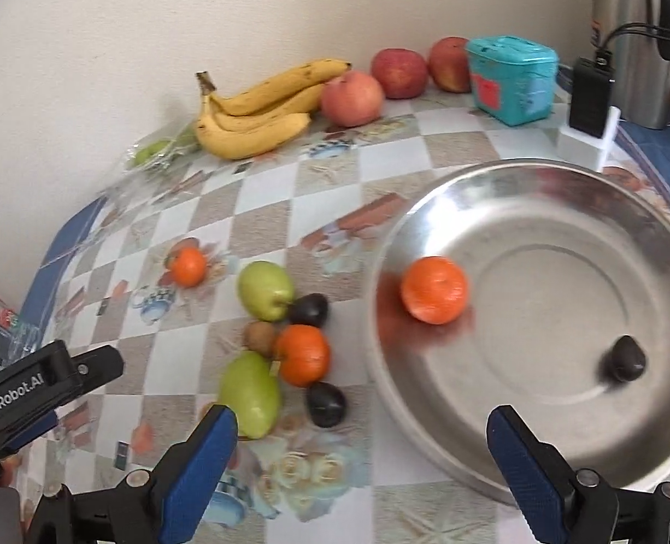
* **direct distance point (218, 439)–point (262, 240) (cm):** 22.5
* **nearer the camera, point (262, 240) or point (260, 330):** point (260, 330)
* **point (287, 409) z-depth (cm):** 19.7
* **point (496, 519) depth value (cm):** 12.1
* **farther from camera (point (447, 459) vs point (305, 267)):** point (305, 267)
* **camera depth of point (218, 439) (cm):** 9.0
